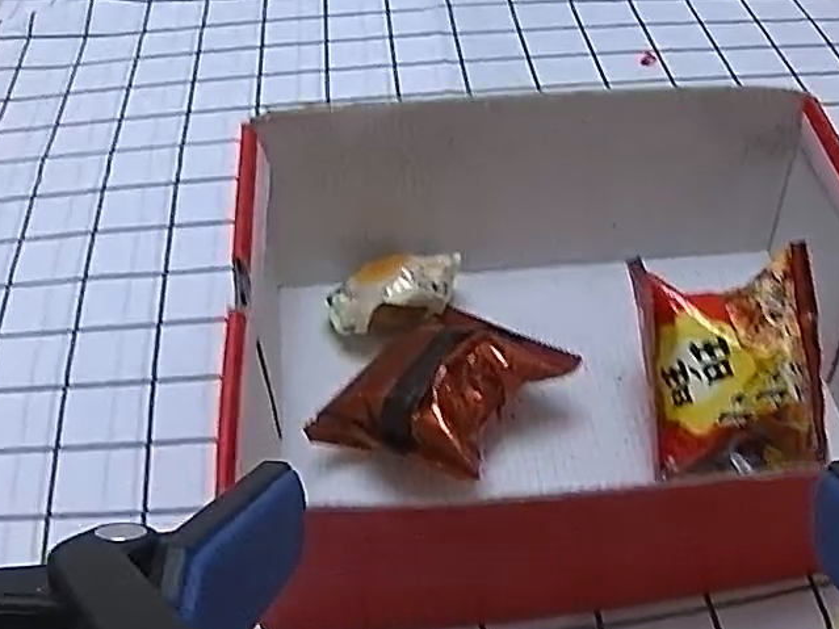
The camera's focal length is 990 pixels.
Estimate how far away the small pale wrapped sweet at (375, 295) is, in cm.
48.8
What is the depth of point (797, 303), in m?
0.441
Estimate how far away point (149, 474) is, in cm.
41.3
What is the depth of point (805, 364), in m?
0.422
